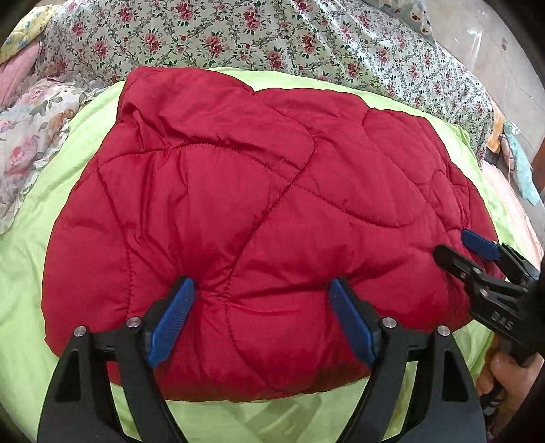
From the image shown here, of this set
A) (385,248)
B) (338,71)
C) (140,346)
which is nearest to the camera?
(140,346)

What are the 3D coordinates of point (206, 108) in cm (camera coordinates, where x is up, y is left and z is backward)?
(9.2, 4.5, -14.8)

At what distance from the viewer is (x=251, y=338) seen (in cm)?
9.2

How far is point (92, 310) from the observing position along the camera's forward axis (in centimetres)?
7.7

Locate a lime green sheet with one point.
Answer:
[30, 266]

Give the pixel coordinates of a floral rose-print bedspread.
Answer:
[238, 37]

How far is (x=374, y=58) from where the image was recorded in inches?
15.36

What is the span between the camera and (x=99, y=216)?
10.0cm

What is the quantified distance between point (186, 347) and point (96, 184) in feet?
0.39

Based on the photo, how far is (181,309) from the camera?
8.6 cm

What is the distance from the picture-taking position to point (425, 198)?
14.1 cm

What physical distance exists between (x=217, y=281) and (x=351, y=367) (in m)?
0.09

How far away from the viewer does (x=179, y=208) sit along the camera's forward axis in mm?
109

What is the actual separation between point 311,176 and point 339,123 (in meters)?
0.09

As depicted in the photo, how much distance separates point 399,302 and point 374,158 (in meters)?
0.11

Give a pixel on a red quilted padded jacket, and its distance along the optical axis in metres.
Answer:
(245, 211), 0.113 metres

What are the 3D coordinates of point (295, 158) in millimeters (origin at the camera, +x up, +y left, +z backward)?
(45, -23, -140)

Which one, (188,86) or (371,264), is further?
(188,86)

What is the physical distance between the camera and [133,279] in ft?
0.30

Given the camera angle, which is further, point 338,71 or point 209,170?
point 338,71
